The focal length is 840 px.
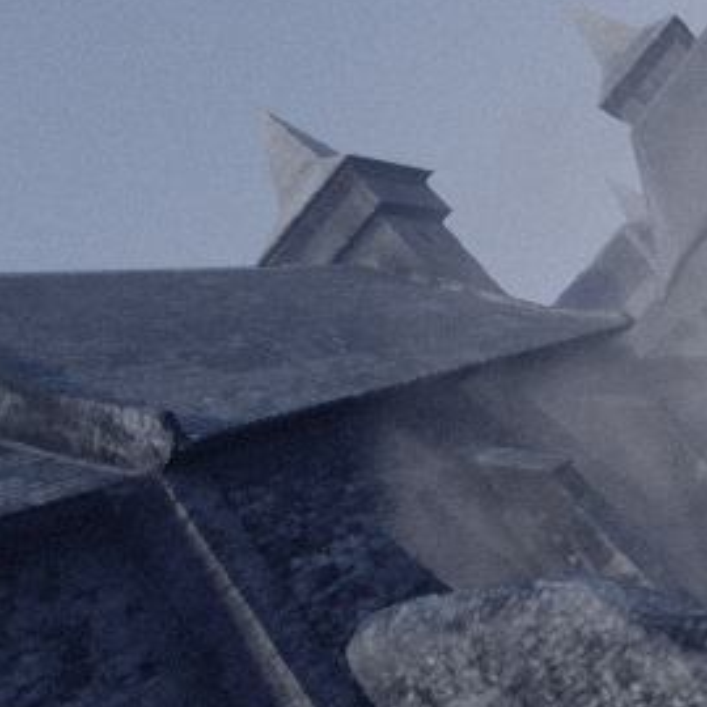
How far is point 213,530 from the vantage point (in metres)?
8.74

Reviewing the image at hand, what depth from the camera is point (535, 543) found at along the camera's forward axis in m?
11.1

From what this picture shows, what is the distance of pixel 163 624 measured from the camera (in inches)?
341

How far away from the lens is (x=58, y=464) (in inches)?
364

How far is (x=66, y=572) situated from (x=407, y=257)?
586 inches

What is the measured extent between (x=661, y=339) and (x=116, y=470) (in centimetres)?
2140

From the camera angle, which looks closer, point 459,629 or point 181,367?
point 459,629

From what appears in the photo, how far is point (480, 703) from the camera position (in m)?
7.56

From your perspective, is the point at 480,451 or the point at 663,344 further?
the point at 663,344

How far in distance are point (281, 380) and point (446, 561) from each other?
314 cm

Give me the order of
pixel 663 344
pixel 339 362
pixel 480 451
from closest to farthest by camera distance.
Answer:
pixel 480 451 < pixel 339 362 < pixel 663 344

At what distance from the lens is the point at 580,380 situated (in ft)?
53.1

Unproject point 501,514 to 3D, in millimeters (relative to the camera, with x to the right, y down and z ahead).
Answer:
(1989, 2044, 11384)

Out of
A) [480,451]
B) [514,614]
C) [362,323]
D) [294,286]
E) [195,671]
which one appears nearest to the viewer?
[514,614]

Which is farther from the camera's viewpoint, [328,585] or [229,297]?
[229,297]

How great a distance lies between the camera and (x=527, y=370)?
597 inches

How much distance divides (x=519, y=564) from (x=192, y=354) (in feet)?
17.3

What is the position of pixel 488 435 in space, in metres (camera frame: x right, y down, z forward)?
(2.04, 1.17, 12.75)

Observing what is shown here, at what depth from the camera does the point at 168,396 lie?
34.7ft

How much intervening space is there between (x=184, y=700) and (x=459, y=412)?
570 centimetres

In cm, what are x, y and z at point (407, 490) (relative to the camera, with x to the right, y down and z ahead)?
(73, 159, 1075)

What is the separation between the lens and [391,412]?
11.8 meters

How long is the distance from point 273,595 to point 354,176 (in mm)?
15537
